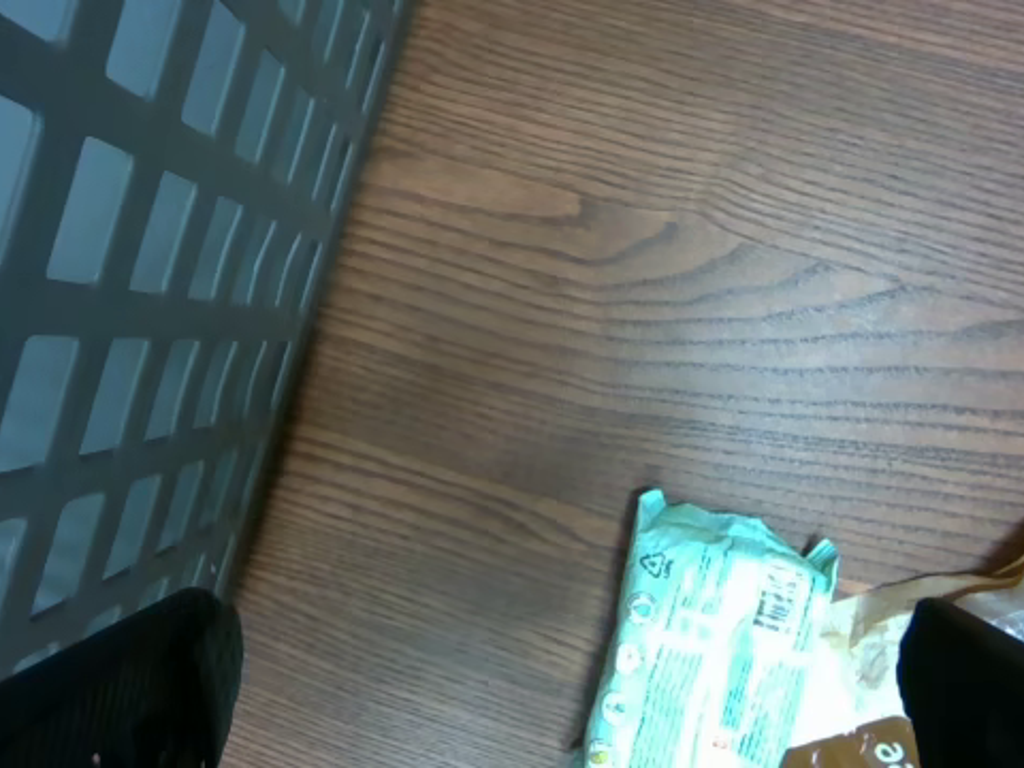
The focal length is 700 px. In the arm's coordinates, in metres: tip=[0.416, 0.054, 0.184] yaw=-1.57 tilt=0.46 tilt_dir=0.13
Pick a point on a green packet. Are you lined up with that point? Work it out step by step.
Green packet: at (724, 598)
Going straight down, the gripper lands at: (586, 468)
Gap right in the image ≈ 0.053 m
Gap up in the image ≈ -0.045 m
Image right, in the arm's axes = (cos(yaw), sin(yaw)) = (cos(-1.57), sin(-1.57)) = (0.001, -1.000)
Image up, in the arm's axes = (-sin(yaw), cos(yaw)) = (1.000, 0.001)
Move = gap right × image right + gap up × image up = 0.053 × (0.001, -1.000) + (-0.045) × (1.000, 0.001) = (-0.045, -0.053) m
Goal = tip + move = (0.416, 0.054) + (-0.045, -0.053) = (0.371, 0.001) m
Distance to move = √((-0.045)² + (-0.053)²) = 0.070 m
Lined up (within 0.02 m)? 0.070 ≥ 0.02, so no
